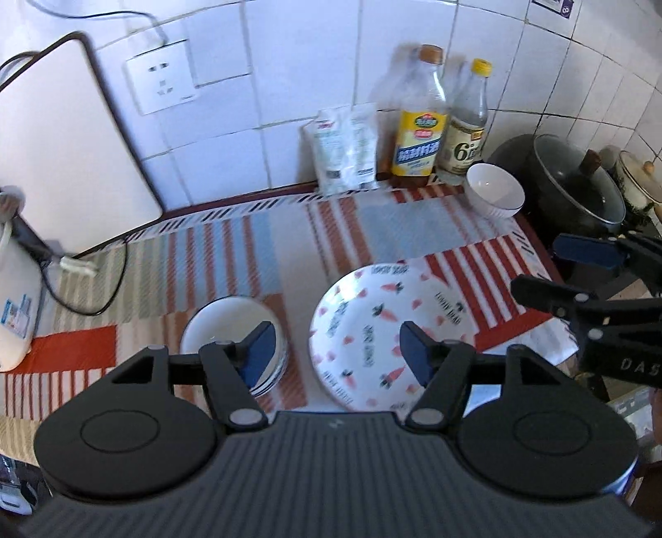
(1) What's the straight distance from pixel (261, 44) over to pixel (268, 484)? Use centimeters. Return JSON.
Solution: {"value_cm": 43.0}
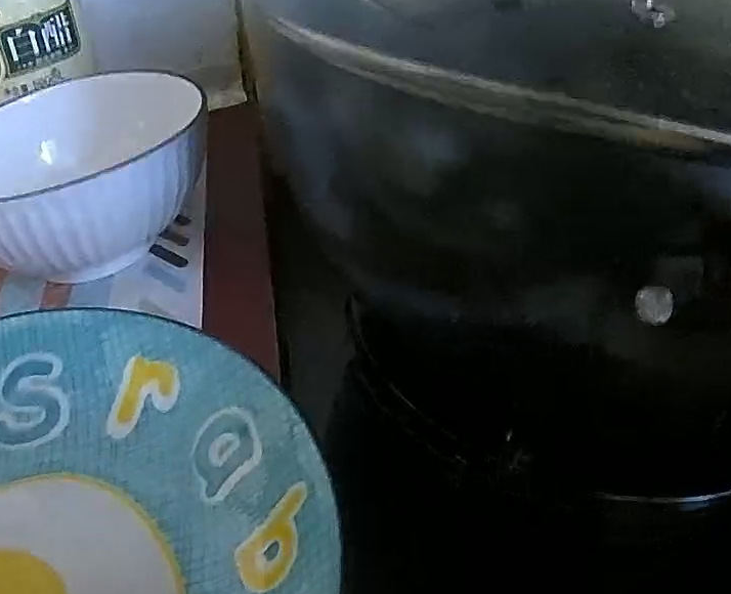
(2) What's the straight distance from pixel (631, 292) over to pixel (594, 282)? Use centimeters. Return JSON.
Solution: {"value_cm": 0.9}
